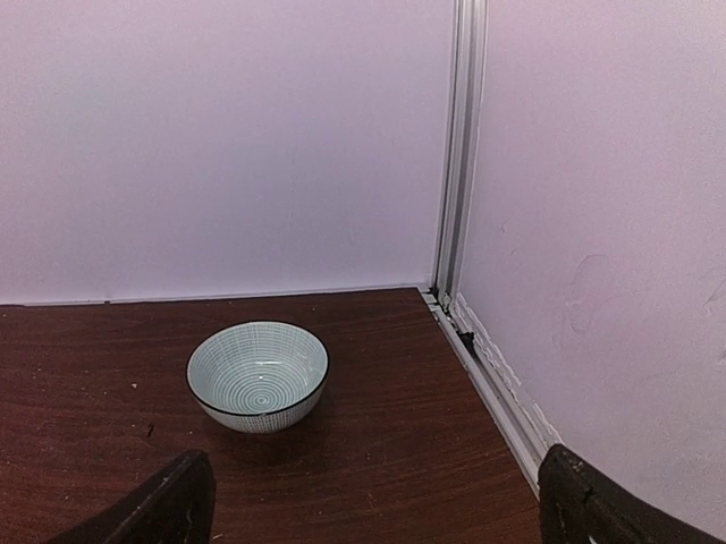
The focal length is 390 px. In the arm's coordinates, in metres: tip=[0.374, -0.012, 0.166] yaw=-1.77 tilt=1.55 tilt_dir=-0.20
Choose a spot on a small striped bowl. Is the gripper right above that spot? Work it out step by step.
Small striped bowl: pixel (255, 374)
Spot straight below the gripper: below the picture
Offset right in the picture ≈ -0.097 m
Offset up in the picture ≈ 0.181 m
Picture right, in the arm's axes = (cos(yaw), sin(yaw)) = (cos(-1.77), sin(-1.77)) = (-0.198, -0.980)
Picture up, in the arm's axes = (-sin(yaw), cos(yaw)) = (0.980, -0.198)
Move = offset right * picture right + offset up * picture up = -0.097 * (-0.198, -0.980) + 0.181 * (0.980, -0.198) = (0.197, 0.059) m
New position = tip + move = (0.374, -0.012) + (0.197, 0.059) = (0.571, 0.047) m
Length of the move = sqrt(0.197^2 + 0.059^2) = 0.206 m
Lined up (within 0.02 m)? 0.206 >= 0.02, so no
